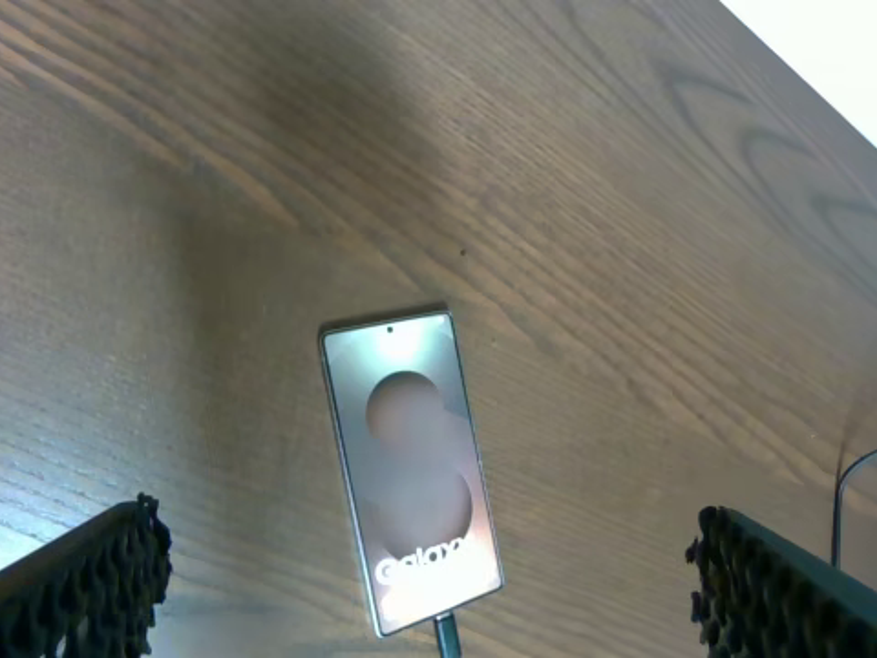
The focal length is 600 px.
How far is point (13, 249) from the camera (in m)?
0.260
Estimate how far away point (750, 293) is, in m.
0.478
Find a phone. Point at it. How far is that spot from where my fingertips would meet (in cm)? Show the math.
Where the fingertips would meet: pixel (437, 539), depth ~ 9.5 cm
Phone: pixel (412, 466), depth ~ 32.2 cm
Forward = object depth - fingertip depth = 32.2 - 9.5 = 22.7 cm
Right of the fingertips ~ -1.6 cm
Down from the fingertips ~ 4.1 cm
Total distance = sqrt(forward**2 + right**2 + down**2) = sqrt(22.7**2 + (-1.6)**2 + 4.1**2) = 23.1 cm
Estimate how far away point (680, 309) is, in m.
0.441
